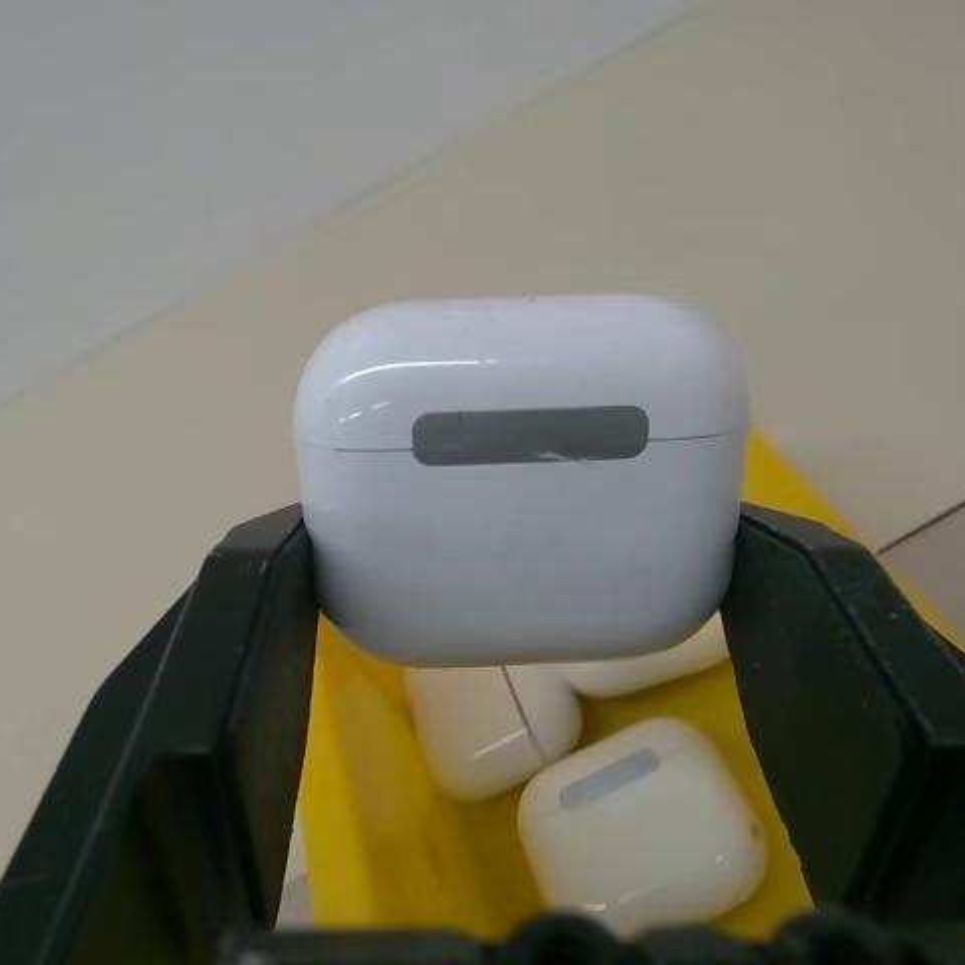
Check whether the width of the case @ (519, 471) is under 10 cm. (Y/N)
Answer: Y
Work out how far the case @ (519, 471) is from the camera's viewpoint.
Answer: 0.083 m, roughly.
